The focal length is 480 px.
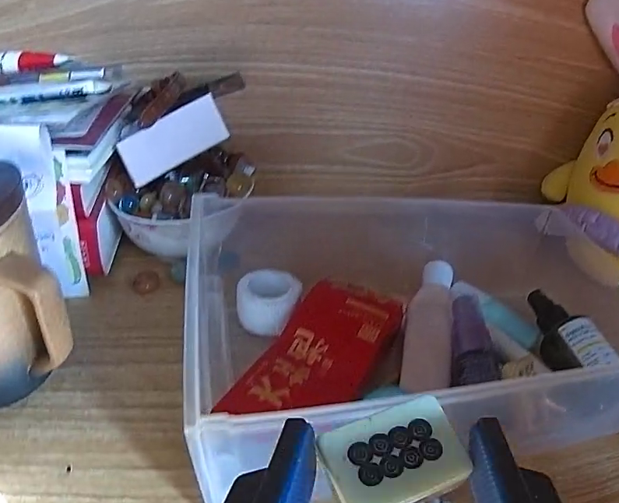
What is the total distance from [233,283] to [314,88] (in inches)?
6.71

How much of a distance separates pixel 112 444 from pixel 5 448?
6.7cm

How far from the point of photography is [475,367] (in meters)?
0.236

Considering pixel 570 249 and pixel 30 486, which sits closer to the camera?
pixel 30 486

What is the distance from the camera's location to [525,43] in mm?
361

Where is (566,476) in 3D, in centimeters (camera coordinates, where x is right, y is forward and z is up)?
(13.8, 21.2, -12.2)

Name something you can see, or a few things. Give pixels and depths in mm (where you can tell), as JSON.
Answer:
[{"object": "wooden desk", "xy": [5, 430], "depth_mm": 214}, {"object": "wooden worktop", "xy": [362, 119], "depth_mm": 390}, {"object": "clear plastic bin", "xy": [526, 413]}, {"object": "tile", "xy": [394, 454], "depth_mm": 106}]

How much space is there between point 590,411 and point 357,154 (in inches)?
11.06

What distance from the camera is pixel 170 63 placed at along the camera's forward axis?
1.130 ft

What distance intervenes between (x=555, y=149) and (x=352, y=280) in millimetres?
262

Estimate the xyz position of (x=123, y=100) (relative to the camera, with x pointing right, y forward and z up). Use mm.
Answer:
(-138, 318, 111)

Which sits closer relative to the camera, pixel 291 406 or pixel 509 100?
pixel 291 406

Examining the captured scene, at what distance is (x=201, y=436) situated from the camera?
5.79 inches

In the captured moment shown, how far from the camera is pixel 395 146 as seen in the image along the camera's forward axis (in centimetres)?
40.7

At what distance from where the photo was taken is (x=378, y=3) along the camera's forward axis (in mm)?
338

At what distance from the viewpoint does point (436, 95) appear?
0.385 meters

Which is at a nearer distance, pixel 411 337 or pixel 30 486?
pixel 30 486

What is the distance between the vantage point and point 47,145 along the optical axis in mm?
239
